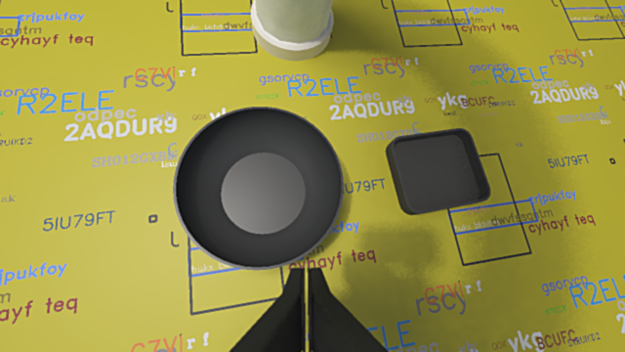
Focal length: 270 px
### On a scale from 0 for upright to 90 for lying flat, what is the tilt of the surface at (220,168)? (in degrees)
Around 53 deg.

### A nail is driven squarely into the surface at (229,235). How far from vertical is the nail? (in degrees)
Around 40 deg.

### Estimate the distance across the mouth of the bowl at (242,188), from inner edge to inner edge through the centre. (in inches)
Around 5.0 inches.

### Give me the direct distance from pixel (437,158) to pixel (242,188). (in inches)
Around 8.0 inches.

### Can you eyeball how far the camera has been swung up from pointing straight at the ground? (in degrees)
Around 17 deg.

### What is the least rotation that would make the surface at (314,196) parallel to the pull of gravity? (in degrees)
Around 51 deg.

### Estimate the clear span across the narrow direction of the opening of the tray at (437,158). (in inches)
Around 2.9 inches.

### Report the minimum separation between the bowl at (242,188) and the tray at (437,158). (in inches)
Around 2.7 inches.

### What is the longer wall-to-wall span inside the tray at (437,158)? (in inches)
Around 3.4 inches.

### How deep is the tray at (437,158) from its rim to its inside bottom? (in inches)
Around 0.5 inches.

